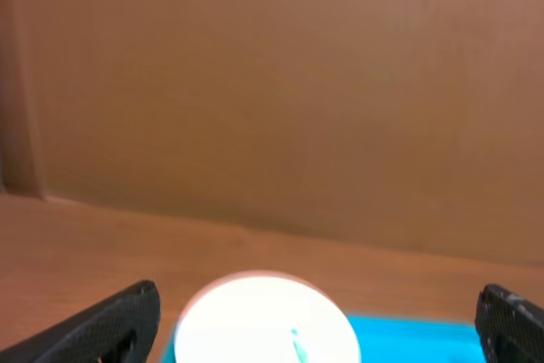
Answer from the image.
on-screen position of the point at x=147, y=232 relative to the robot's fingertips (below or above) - above
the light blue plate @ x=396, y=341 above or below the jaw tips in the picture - below
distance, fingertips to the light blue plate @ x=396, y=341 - 36.7 centimetres
